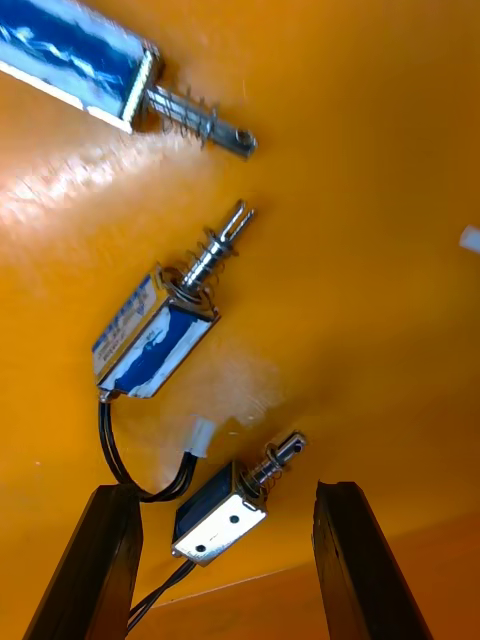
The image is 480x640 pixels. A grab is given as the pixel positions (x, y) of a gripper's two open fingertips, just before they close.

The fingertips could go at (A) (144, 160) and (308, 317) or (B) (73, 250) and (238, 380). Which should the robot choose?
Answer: B

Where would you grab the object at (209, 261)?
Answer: [[92, 266], [225, 365]]

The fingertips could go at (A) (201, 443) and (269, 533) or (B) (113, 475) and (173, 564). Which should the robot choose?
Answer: A

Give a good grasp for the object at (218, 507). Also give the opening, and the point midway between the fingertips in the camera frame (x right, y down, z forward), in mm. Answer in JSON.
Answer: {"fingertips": [[203, 442], [264, 536]], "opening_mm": 45, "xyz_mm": [2, 57, 122]}

